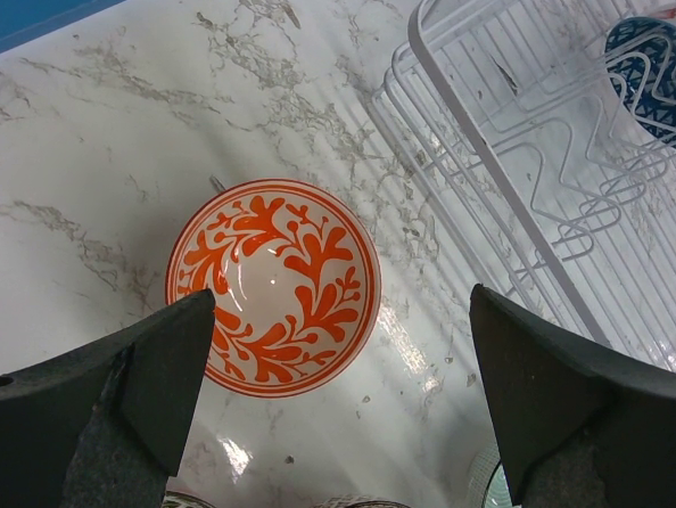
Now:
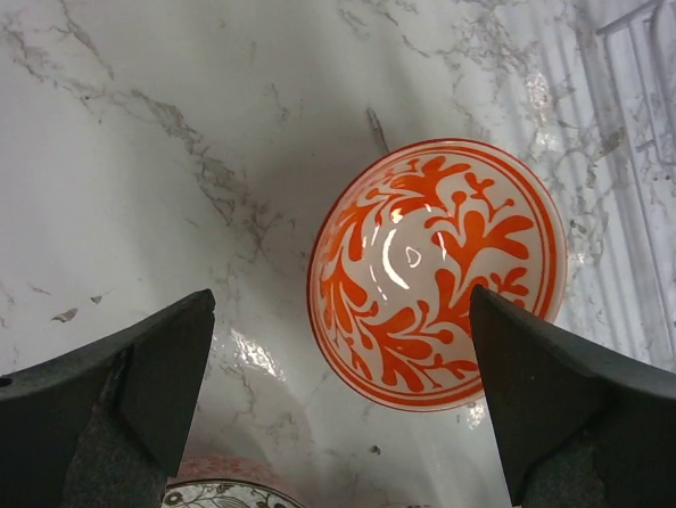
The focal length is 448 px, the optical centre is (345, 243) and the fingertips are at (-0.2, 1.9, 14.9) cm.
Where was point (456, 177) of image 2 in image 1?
[282, 210]
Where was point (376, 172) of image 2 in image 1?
[204, 217]
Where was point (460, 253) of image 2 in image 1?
[309, 270]
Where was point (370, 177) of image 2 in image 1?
[201, 221]
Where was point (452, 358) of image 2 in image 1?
[316, 352]
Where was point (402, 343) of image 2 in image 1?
[276, 351]
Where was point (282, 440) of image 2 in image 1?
[201, 469]
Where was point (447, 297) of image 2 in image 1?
[309, 307]
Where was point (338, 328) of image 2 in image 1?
[213, 348]
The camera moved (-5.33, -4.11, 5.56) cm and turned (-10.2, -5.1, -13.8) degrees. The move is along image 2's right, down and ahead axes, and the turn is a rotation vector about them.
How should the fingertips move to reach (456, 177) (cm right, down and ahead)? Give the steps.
Match in image 1: (282, 210)
Lens distortion: small
Corrected for the turn = (282, 210) rotated by (10.2, 5.1, 13.8) degrees = (340, 119)
Parallax in x = 340 - 456 = -116 px
Pixels from centre = 340 - 345 = -5 px
Depth = (focal length × move right - pixels from centre × move ahead) / parallax = (448 × (-5.33) - (-5) × 5.56) / (-116) = (-2387.84 - (-27.8)) / (-116) = -2360.04 / (-116) = 20.3 cm
Right of the camera = (x - centre x) × depth / focal length = (456 - 345) × 20.3 / 448 = 5.0 cm
Down from the camera = (y - centre y) × depth / focal length = (177 - 243) × 20.3 / 448 = -3.0 cm
Offset = (right, down, depth) - fingertips = (5.0, -3.0, 20.3) - (-0.2, 1.9, 14.9) = (5.2, -4.9, 5.4) cm
Between the fingers? no
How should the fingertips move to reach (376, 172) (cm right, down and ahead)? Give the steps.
Match in image 1: (204, 217)
Lens distortion: small
Corrected for the turn = (204, 217) rotated by (10.2, 5.1, 13.8) degrees = (263, 109)
Parallax in x = 263 - 376 = -113 px
Pixels from centre = 263 - 345 = -82 px
Depth = (focal length × move right - pixels from centre × move ahead) / parallax = (448 × (-5.33) - (-82) × 5.56) / (-113) = (-2387.84 - (-455.92)) / (-113) = -1931.92 / (-113) = 17.1 cm
Right of the camera = (x - centre x) × depth / focal length = (376 - 345) × 17.1 / 448 = 1.2 cm
Down from the camera = (y - centre y) × depth / focal length = (172 - 243) × 17.1 / 448 = -2.7 cm
Offset = (right, down, depth) - fingertips = (1.2, -2.7, 17.1) - (-0.2, 1.9, 14.9) = (1.4, -4.6, 2.2) cm
Between the fingers? no
